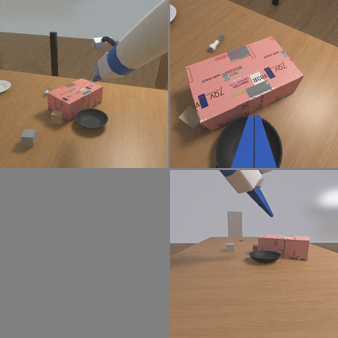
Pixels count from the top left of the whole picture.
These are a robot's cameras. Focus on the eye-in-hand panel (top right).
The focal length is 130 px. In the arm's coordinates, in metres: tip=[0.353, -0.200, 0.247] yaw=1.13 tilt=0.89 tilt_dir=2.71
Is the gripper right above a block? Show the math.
Block: at (192, 118)
Where the gripper would land, going straight down: (254, 137)
Error right in the picture ≈ -0.114 m
Error up in the picture ≈ 0.027 m
Picture right, in the arm's axes = (cos(yaw), sin(yaw)) = (cos(1.13), sin(1.13)) = (0.427, 0.904)
Picture up, in the arm's axes = (-sin(yaw), cos(yaw)) = (-0.904, 0.427)
Move = error right * picture right + error up * picture up = -0.114 * (0.427, 0.904) + 0.027 * (-0.904, 0.427) = (-0.073, -0.092) m
New position = tip + move = (0.353, -0.200) + (-0.073, -0.092) = (0.280, -0.292) m
Distance to move = sqrt((-0.073)^2 + (-0.092)^2) = 0.117 m
Lined up (within 0.02 m)? 0.117 >= 0.02, so no
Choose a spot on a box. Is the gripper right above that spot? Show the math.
Box: at (241, 82)
Where the gripper would land, going straight down: (254, 137)
Error right in the picture ≈ -0.023 m
Error up in the picture ≈ 0.082 m
Picture right, in the arm's axes = (cos(yaw), sin(yaw)) = (cos(1.13), sin(1.13)) = (0.427, 0.904)
Picture up, in the arm's axes = (-sin(yaw), cos(yaw)) = (-0.904, 0.427)
Move = error right * picture right + error up * picture up = -0.023 * (0.427, 0.904) + 0.082 * (-0.904, 0.427) = (-0.084, 0.014) m
New position = tip + move = (0.353, -0.200) + (-0.084, 0.014) = (0.269, -0.186) m
Distance to move = sqrt((-0.084)^2 + 0.014^2) = 0.085 m
Lined up (within 0.02 m)? 0.085 >= 0.02, so no
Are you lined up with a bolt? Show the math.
Bolt: at (214, 45)
Where the gripper would land, going straight down: (254, 137)
Error right in the picture ≈ -0.111 m
Error up in the picture ≈ 0.231 m
Picture right, in the arm's axes = (cos(yaw), sin(yaw)) = (cos(1.13), sin(1.13)) = (0.427, 0.904)
Picture up, in the arm's axes = (-sin(yaw), cos(yaw)) = (-0.904, 0.427)
Move = error right * picture right + error up * picture up = -0.111 * (0.427, 0.904) + 0.231 * (-0.904, 0.427) = (-0.256, -0.002) m
New position = tip + move = (0.353, -0.200) + (-0.256, -0.002) = (0.097, -0.202) m
Distance to move = sqrt((-0.256)^2 + (-0.002)^2) = 0.256 m
Lined up (within 0.02 m)? 0.256 >= 0.02, so no
